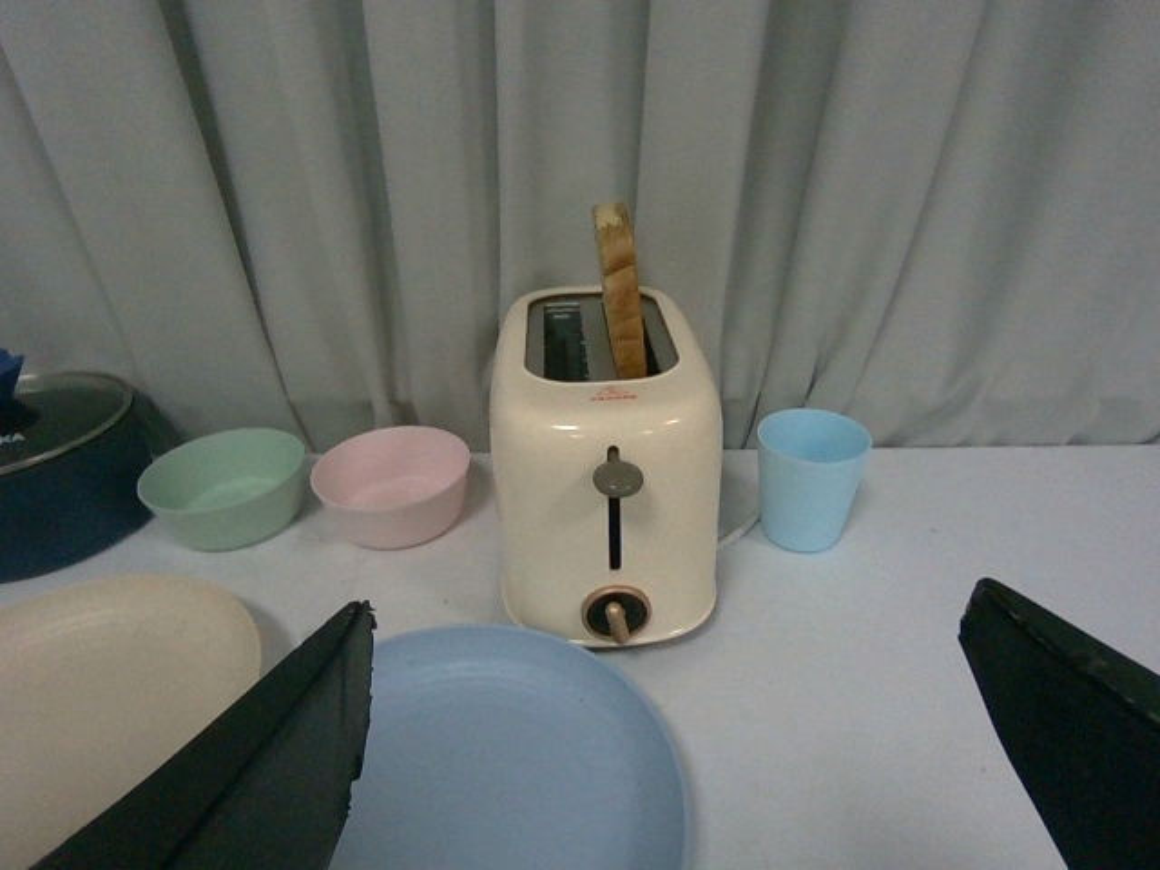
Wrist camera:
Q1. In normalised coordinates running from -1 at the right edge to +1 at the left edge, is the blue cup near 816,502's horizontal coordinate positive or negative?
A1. Negative

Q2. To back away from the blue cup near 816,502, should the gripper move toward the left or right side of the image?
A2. Left

